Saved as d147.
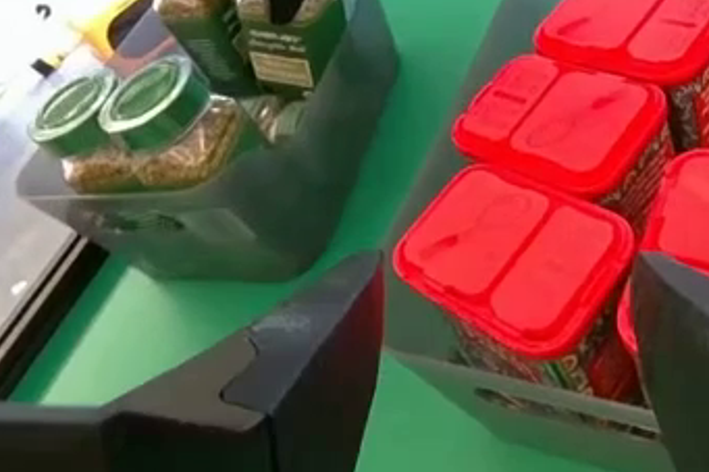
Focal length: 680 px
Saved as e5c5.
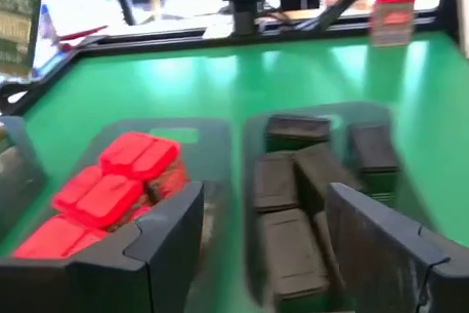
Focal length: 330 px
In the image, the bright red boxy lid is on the left.
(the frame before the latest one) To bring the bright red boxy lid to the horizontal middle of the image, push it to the left.
